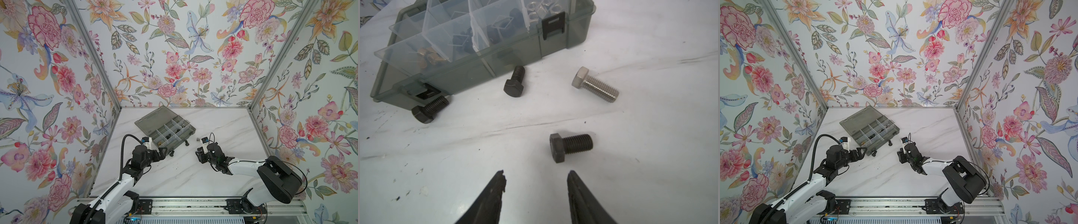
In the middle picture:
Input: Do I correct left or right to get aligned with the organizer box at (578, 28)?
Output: right
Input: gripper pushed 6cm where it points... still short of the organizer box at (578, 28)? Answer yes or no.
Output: yes
